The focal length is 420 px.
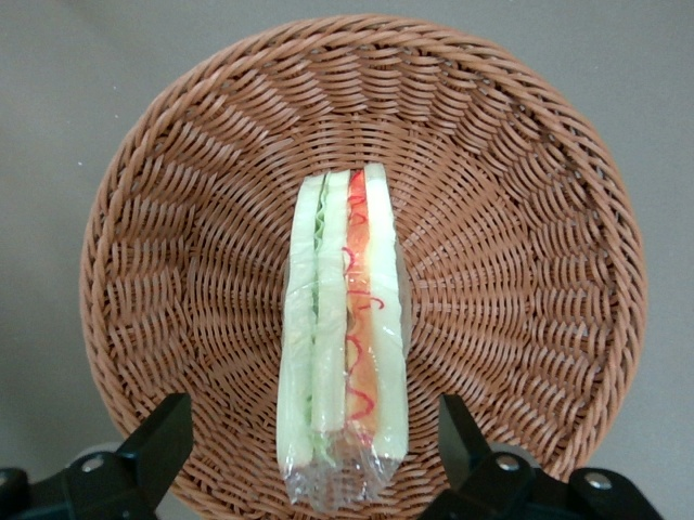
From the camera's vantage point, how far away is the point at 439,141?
24.6 centimetres

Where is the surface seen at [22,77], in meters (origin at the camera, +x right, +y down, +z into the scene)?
(-0.206, -0.119, 0.264)

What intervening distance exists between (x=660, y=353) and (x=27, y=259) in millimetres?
424

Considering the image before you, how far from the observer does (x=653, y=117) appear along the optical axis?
0.26 metres

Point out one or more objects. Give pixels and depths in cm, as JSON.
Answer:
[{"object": "basket", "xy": [521, 195], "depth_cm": 24.2}]

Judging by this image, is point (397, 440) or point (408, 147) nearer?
point (397, 440)

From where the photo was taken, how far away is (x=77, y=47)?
0.26m

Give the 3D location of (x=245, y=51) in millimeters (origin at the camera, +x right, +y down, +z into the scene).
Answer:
(-51, -106, 206)

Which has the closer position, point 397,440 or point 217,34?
point 397,440

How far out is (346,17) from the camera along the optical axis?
7.81 inches

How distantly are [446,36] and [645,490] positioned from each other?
31.8 cm

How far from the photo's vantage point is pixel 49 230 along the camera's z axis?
0.28 metres

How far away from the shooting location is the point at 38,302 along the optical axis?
0.28m

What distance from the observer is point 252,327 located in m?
0.26

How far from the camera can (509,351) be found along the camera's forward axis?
0.849 feet

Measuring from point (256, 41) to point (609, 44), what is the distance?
0.21m

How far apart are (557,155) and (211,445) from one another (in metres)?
0.25

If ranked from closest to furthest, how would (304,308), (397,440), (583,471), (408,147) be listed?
(583,471), (397,440), (304,308), (408,147)
